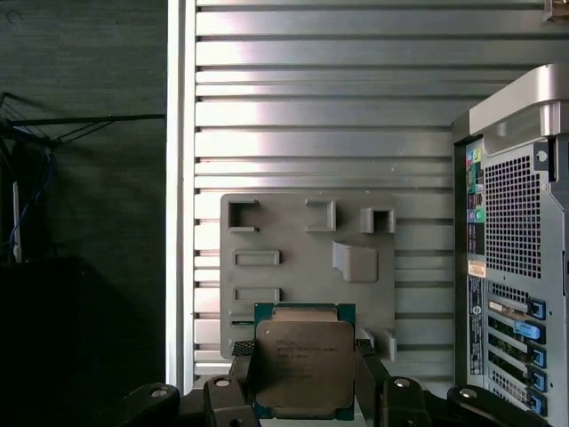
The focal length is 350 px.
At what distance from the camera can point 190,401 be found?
0.107m

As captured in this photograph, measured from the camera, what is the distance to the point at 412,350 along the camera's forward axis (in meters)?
0.444

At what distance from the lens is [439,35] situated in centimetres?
45.2

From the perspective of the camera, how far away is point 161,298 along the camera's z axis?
4.190 feet

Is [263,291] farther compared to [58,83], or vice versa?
[58,83]

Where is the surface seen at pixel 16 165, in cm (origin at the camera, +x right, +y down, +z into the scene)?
(-97.9, -18.8, 128.2)

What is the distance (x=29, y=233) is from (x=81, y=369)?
52.5cm

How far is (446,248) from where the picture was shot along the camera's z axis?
0.446m

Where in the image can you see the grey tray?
(293, 241)

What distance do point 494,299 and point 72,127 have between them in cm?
134.4

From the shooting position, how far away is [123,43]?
4.359 ft

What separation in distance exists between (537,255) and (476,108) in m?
0.168

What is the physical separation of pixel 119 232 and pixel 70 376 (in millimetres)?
555

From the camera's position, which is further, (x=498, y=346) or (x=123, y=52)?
(x=123, y=52)

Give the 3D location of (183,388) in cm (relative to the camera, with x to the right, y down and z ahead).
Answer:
(-12.7, 22.0, 44.9)

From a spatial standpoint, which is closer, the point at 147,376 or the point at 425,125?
the point at 425,125

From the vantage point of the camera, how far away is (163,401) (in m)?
0.099

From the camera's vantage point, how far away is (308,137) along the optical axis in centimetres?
45.2

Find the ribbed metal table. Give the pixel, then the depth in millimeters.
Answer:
[312,116], 453 millimeters
